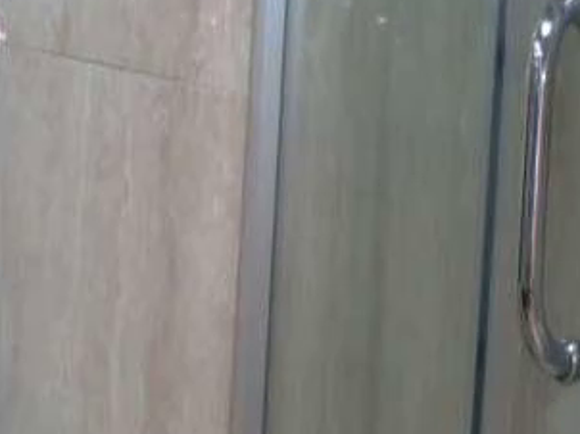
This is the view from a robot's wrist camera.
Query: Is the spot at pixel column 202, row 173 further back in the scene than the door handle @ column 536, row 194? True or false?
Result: True
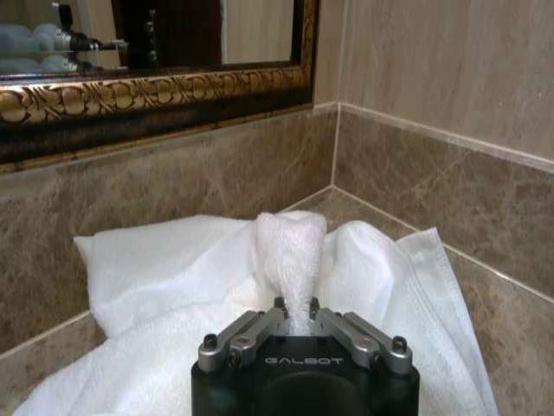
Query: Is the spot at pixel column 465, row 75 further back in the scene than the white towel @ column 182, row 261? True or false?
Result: True
